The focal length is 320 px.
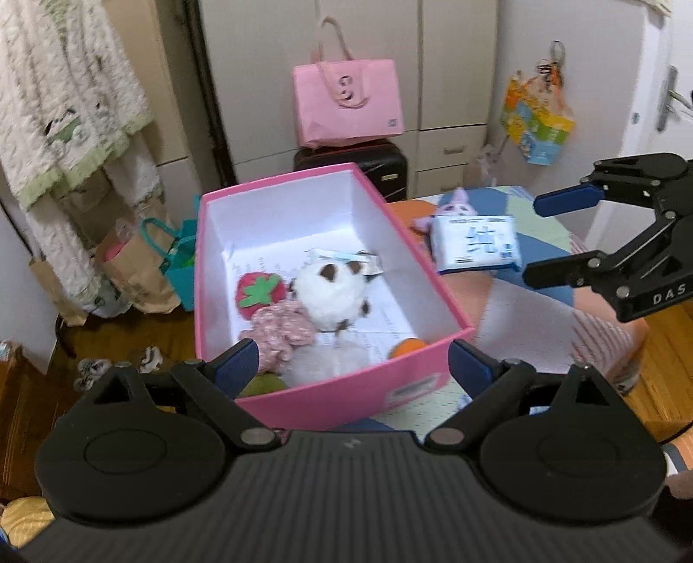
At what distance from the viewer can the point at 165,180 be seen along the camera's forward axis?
107.0cm

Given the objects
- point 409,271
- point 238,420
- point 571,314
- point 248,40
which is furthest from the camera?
point 248,40

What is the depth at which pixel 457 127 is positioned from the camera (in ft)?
3.853

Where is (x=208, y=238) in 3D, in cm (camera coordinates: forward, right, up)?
(35.5, -16.7, 3.4)

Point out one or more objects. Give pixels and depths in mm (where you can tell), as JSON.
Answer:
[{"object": "pink floral scrunchie", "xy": [282, 329], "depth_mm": 268}, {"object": "orange ball", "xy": [409, 347]}, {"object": "white plush panda", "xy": [334, 294], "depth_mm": 319}, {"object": "red strawberry plush", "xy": [260, 290], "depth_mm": 354}, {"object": "pink tote bag", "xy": [347, 99], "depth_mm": 876}, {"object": "tissue packet", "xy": [347, 257]}]

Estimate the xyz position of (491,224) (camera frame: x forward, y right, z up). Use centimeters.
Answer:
(41.5, 19.6, 6.0)

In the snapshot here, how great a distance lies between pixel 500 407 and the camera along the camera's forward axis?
0.232ft

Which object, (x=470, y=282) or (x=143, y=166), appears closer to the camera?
(x=470, y=282)

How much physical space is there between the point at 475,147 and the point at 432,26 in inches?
22.73

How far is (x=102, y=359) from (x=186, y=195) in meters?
0.755

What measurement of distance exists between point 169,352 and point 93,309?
1.158 ft

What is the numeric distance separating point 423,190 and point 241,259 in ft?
3.521

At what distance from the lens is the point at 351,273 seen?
336 mm

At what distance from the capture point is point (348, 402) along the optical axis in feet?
0.776

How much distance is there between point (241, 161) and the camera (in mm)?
1020

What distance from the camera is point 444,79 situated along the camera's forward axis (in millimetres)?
1012

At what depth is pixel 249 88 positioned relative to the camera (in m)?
0.860

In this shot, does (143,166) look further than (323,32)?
Yes
